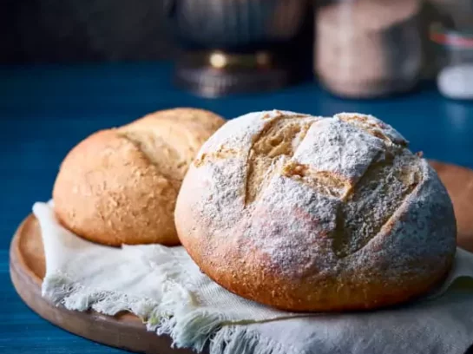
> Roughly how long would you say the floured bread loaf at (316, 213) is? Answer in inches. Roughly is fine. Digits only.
7
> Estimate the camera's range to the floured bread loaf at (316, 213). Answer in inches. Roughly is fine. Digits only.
32
